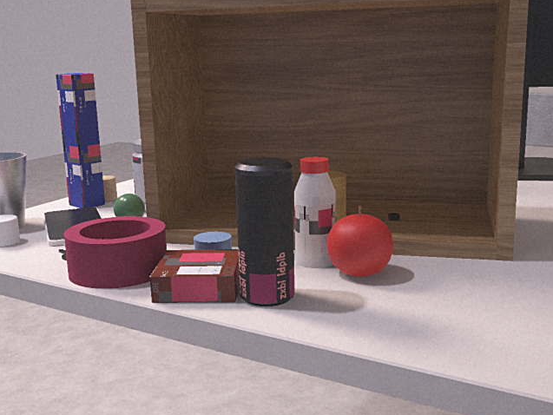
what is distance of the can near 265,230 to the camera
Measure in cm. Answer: 60.8 cm
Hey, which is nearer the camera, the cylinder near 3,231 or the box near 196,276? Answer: the box
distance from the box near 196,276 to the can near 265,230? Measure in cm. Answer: 8.4 cm
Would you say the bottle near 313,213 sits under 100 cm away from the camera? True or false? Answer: true
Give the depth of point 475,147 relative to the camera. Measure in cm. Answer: 89.5 cm
